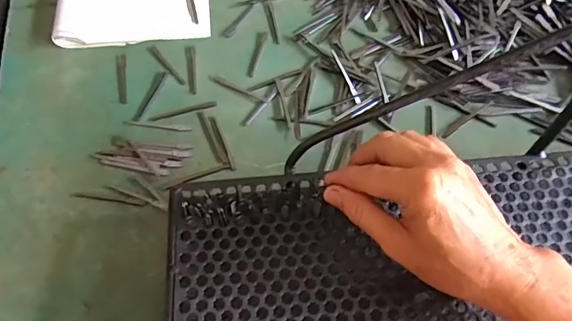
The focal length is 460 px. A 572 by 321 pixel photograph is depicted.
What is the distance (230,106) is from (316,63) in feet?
0.36

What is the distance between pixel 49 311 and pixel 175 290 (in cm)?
13.6

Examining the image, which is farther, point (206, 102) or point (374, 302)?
point (206, 102)

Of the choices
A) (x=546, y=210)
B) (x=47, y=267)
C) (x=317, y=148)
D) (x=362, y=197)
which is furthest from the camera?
(x=317, y=148)

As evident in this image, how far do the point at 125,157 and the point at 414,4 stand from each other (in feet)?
1.20

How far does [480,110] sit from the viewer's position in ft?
1.57

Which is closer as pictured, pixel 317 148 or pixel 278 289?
pixel 278 289

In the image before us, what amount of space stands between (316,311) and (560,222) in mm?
199

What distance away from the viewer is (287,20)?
54.7cm

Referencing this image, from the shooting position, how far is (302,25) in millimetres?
543

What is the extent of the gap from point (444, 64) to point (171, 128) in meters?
0.29

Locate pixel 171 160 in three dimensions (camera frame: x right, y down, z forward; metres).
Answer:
(-0.110, 0.000, 0.450)

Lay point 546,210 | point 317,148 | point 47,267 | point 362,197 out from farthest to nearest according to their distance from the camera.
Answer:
point 317,148
point 47,267
point 546,210
point 362,197

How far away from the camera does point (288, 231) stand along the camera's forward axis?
1.142 ft

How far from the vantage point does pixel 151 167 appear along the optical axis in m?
0.45

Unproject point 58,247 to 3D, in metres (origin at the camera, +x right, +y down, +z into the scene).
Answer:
(-0.199, 0.076, 0.407)

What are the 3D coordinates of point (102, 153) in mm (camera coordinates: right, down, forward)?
(-180, -7, 455)

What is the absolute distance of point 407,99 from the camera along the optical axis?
1.013 feet

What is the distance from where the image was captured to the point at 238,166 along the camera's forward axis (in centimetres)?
45.1

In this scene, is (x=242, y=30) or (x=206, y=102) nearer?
(x=206, y=102)

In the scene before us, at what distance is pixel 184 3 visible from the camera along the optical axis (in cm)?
55.8

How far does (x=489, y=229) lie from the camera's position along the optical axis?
0.27 meters

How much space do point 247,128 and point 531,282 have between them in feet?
0.96
